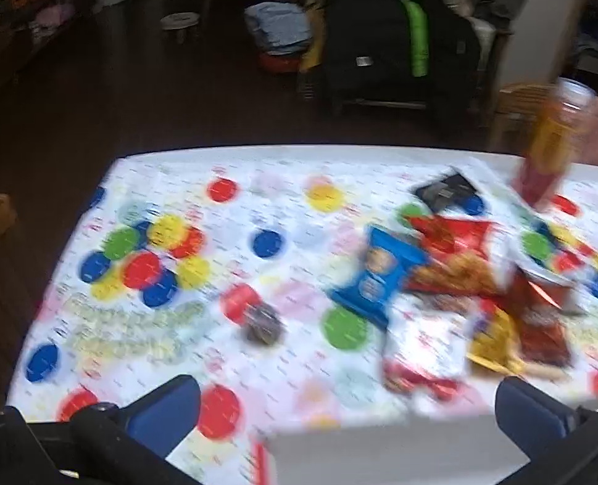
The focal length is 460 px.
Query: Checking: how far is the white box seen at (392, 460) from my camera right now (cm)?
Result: 28.3
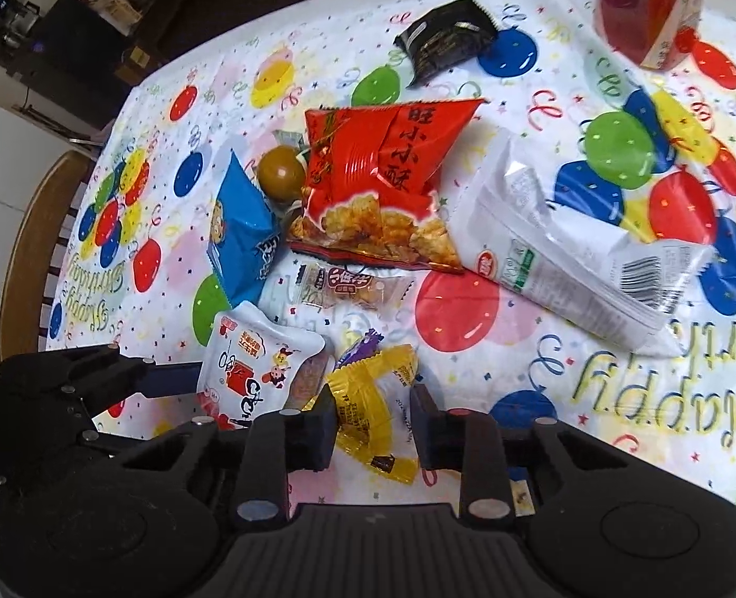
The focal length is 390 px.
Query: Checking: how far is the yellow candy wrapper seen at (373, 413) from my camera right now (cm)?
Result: 13.6
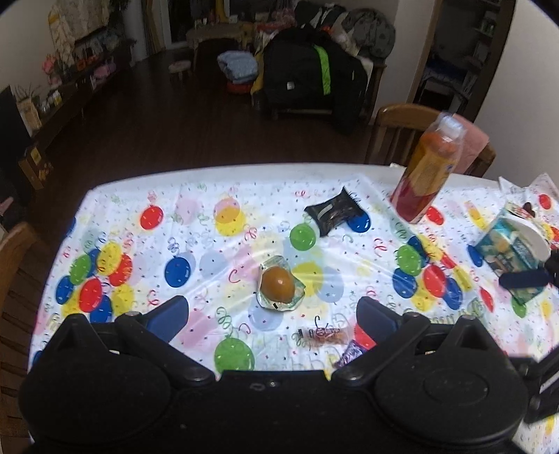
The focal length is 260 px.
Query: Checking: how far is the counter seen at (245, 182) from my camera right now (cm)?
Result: 42.7
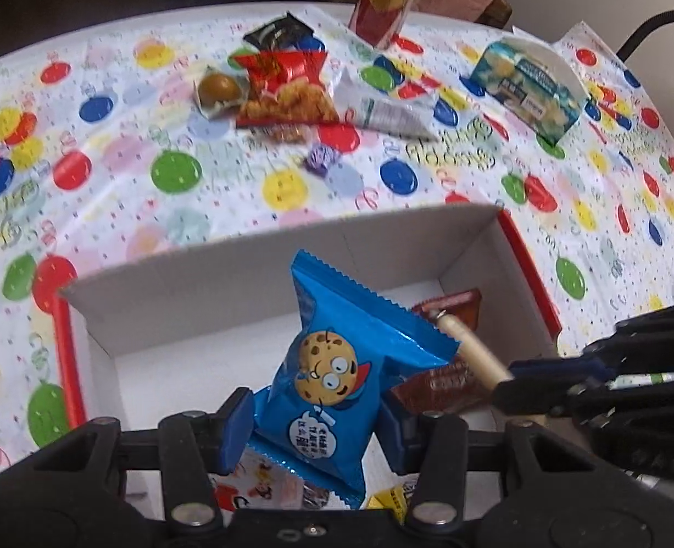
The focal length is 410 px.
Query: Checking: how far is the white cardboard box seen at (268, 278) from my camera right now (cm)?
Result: 24.3
